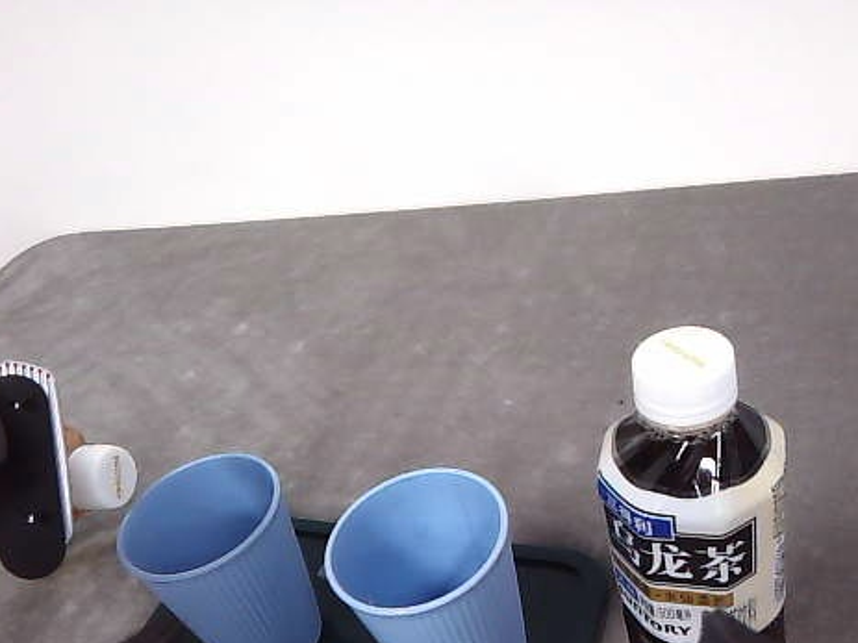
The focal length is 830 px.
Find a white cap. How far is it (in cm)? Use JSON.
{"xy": [684, 367], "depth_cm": 25.0}
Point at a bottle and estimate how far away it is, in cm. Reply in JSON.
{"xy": [690, 469], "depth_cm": 25.8}
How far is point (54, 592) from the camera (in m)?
0.55
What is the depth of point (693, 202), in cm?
70.8
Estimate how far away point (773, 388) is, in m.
0.53
